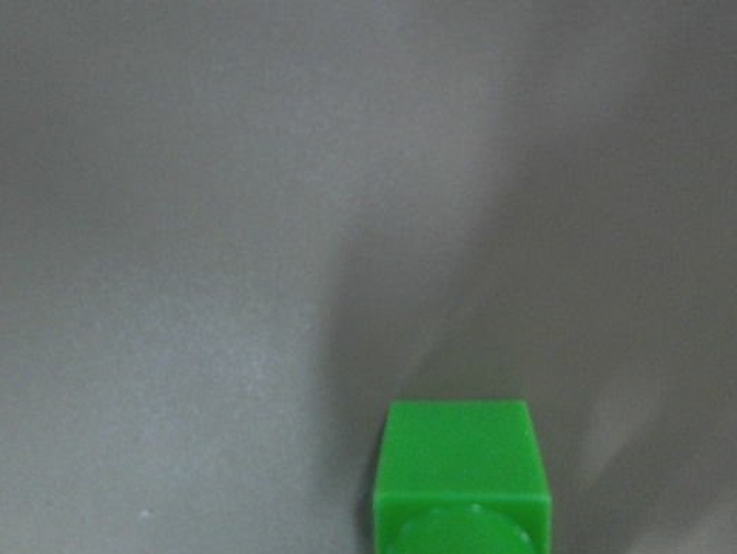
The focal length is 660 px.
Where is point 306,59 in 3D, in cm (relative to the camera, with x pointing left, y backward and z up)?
(1.3, -13.7, 4.6)

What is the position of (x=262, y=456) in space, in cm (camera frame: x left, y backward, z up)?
(2.6, -16.2, -4.3)

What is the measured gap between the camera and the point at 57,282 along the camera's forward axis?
15.6 cm

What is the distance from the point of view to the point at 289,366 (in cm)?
15.6

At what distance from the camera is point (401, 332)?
15.0cm

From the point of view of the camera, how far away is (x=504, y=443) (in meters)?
0.133

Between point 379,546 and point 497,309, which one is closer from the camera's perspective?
point 379,546

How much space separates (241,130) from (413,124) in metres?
0.037

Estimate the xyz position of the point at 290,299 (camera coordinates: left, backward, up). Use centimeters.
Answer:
(1.8, -15.1, -0.5)

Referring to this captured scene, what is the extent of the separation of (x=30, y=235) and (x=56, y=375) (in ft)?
0.112

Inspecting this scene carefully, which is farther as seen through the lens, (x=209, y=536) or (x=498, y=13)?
(x=209, y=536)

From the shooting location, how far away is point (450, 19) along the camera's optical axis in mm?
132

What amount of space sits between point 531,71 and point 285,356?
0.084m

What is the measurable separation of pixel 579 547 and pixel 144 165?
13.5cm

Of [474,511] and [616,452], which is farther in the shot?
[616,452]

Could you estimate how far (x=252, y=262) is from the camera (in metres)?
0.150

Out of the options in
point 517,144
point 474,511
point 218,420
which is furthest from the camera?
point 218,420

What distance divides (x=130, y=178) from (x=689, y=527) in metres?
0.153

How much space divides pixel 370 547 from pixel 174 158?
0.104m

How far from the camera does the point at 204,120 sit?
0.469 feet

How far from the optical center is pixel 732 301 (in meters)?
0.140

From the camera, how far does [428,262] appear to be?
0.478 ft

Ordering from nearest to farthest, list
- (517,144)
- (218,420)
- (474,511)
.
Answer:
(474,511) < (517,144) < (218,420)
